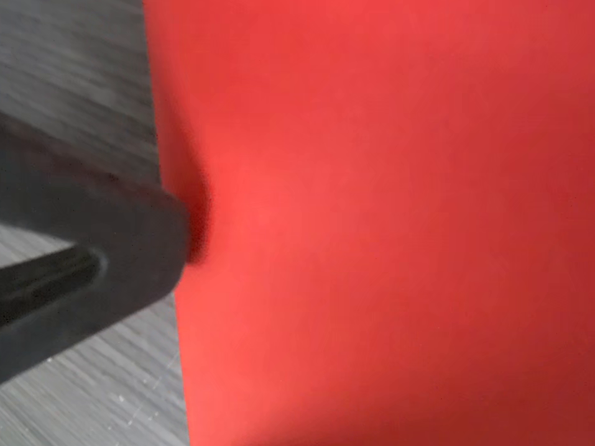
**what depth is pixel 63,391 at**
106 millimeters

**what depth is pixel 173,141 at**
76 millimeters

**what depth is pixel 92,66 at**
85 millimeters

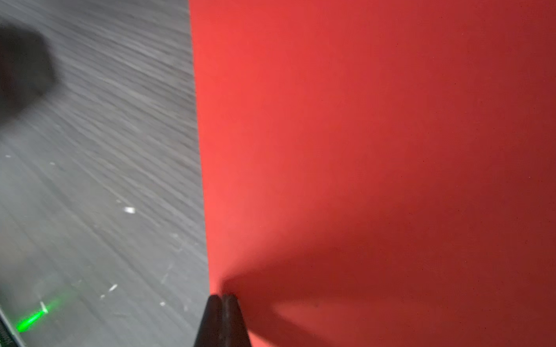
**what depth is pixel 70,198 at**
135 millimeters

**what depth is pixel 87,143 at**
116 millimeters

**what depth is pixel 60,47 at**
106 millimeters

